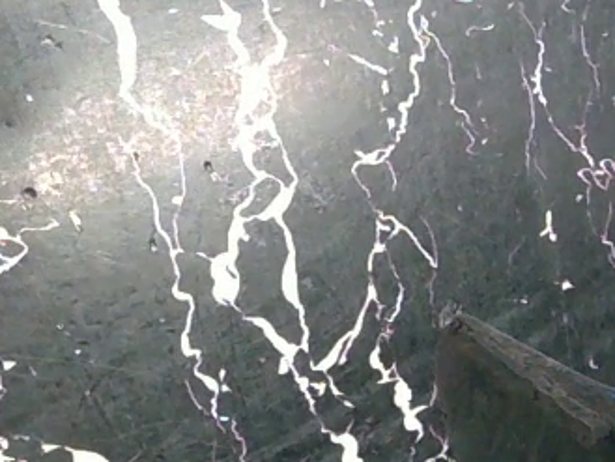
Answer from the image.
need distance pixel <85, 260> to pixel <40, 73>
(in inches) 2.6 inches
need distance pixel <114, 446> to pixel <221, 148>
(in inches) 4.7 inches
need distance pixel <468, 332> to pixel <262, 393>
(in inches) 7.9 inches
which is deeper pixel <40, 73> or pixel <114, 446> pixel <114, 446>
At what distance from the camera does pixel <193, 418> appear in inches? 12.5 inches
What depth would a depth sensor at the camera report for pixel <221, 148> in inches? 11.4 inches
